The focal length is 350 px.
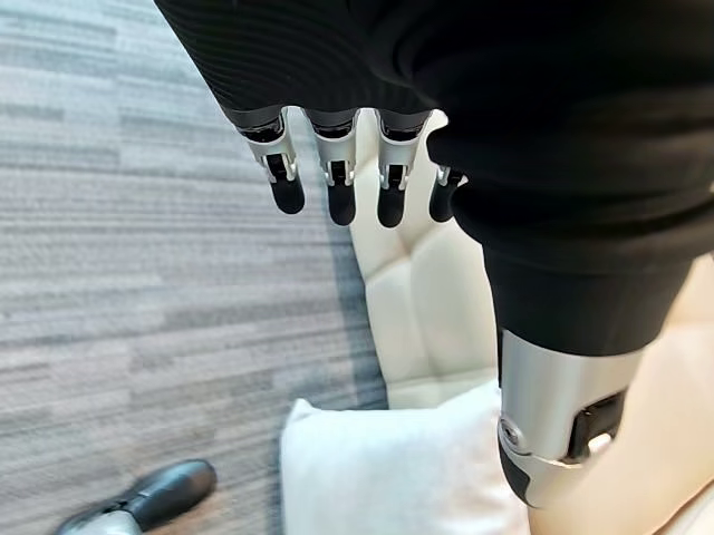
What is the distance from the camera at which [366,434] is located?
0.476m

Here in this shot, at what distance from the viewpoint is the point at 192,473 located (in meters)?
0.487

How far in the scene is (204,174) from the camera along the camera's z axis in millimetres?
647

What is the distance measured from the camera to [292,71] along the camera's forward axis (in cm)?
7.6

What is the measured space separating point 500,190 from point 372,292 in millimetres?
628

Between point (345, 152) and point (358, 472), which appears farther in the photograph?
point (358, 472)

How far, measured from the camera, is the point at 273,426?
1.793ft

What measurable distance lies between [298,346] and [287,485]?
211 mm

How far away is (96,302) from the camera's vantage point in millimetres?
511

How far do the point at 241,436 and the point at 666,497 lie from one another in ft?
1.705

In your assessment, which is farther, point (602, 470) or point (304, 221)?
point (304, 221)

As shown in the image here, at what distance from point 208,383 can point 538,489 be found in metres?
0.545

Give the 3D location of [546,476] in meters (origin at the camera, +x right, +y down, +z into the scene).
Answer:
(0.039, 0.041, 0.074)

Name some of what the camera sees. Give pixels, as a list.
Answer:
- white cushion [391,468]

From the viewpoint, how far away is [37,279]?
1.604 feet

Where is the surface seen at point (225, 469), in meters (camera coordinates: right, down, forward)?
(-0.202, 0.268, 0.506)

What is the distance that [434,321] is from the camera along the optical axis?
0.572 meters
